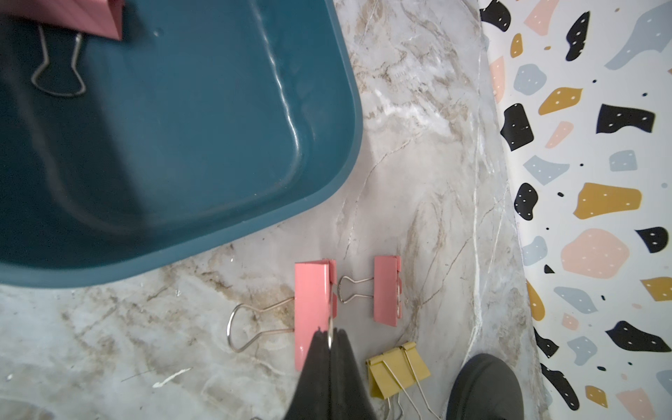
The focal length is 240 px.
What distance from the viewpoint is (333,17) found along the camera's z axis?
128 millimetres

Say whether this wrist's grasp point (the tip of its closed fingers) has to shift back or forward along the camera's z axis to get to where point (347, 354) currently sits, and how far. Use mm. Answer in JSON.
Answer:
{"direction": "back", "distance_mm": 17}

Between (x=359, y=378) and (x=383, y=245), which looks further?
(x=383, y=245)

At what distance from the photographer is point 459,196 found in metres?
0.268

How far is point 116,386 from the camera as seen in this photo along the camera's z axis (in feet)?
0.409

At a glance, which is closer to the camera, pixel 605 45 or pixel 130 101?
pixel 130 101

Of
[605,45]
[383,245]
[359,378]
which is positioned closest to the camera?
[359,378]

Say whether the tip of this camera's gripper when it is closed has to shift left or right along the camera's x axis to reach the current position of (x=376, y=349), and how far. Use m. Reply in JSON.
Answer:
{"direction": "right", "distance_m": 0.038}

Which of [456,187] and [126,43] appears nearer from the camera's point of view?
[126,43]

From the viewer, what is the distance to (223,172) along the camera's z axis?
0.153 metres

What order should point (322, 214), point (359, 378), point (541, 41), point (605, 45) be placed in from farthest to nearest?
point (541, 41) > point (605, 45) > point (322, 214) > point (359, 378)

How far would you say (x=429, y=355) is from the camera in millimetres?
228

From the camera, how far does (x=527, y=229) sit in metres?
0.344

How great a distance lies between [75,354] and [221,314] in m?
0.067

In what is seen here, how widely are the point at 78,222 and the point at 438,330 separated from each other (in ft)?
0.932

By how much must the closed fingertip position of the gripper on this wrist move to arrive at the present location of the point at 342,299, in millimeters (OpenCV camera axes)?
(8, 17, 93)

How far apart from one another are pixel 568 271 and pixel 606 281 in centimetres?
3.3

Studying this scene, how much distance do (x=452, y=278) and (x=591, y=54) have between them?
11.29 inches

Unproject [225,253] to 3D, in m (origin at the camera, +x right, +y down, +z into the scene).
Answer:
(-0.069, 0.027, 0.153)

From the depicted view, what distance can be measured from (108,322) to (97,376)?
0.081 ft

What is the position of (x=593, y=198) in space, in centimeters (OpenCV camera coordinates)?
(31.6, -1.1, 28.3)

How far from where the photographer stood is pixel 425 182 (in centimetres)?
24.4

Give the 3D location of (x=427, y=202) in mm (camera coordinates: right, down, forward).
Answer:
(100, -5, 243)

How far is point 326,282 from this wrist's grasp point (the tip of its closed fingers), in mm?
23

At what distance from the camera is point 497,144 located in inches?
12.35

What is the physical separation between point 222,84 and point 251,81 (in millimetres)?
20

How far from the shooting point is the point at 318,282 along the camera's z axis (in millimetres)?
109
